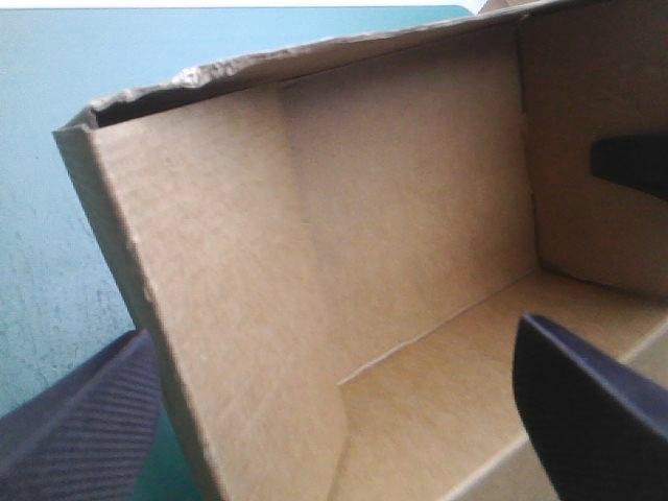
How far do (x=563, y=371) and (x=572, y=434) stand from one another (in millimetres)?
11

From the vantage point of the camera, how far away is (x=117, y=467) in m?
0.10

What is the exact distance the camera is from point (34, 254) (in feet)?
1.37

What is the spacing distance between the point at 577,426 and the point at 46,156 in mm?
483

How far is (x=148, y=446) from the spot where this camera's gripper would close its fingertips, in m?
0.04

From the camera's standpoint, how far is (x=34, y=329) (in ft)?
1.29

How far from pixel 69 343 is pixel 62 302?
35 mm

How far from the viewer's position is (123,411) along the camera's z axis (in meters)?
0.10

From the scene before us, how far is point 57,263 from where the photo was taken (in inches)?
16.62

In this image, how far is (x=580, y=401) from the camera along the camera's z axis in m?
0.09

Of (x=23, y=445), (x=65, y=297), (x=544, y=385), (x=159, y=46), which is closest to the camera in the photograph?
(x=23, y=445)

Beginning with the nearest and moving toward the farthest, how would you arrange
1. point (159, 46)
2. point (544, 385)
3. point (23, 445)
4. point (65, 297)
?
point (23, 445), point (544, 385), point (65, 297), point (159, 46)

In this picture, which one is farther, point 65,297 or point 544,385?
point 65,297

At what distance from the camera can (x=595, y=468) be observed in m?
0.09

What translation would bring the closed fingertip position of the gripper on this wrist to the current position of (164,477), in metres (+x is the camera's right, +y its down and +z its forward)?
(-0.118, 0.147, 0.247)

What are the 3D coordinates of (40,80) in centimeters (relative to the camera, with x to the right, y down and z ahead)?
(-27.5, -13.7, 49.6)

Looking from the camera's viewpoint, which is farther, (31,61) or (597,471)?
(31,61)

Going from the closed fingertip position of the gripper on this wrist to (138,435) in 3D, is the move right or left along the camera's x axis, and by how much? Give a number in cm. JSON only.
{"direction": "left", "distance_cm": 4.1}

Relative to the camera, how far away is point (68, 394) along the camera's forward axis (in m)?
0.09

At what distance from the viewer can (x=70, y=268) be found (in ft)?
1.39

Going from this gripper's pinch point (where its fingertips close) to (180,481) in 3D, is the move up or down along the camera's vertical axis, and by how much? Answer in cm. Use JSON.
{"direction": "down", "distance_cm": 15.1}

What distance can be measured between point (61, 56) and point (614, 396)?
0.57 metres

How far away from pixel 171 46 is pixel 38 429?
0.57m

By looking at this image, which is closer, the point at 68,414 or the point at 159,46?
the point at 68,414

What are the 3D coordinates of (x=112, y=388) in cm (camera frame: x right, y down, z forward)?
(-4.0, 3.0, 9.6)

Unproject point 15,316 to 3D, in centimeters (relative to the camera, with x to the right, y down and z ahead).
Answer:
(-23.6, 6.9, 39.1)

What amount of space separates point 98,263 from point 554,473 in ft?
1.34
